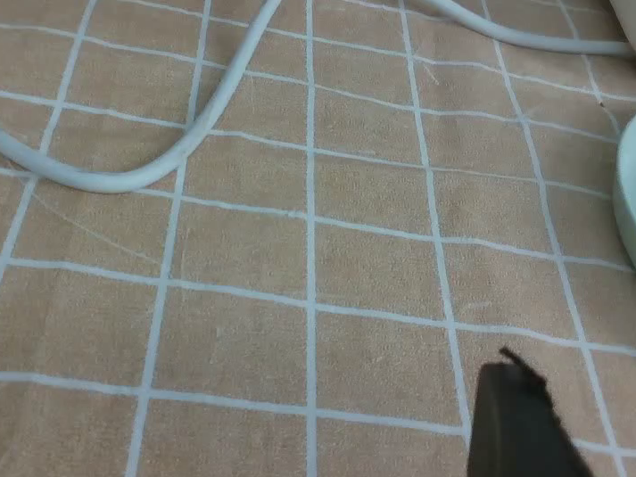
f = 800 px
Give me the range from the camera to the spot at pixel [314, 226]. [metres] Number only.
0.281
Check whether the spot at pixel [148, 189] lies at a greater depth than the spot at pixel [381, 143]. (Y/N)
N.
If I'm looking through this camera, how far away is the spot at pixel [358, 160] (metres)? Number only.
0.314
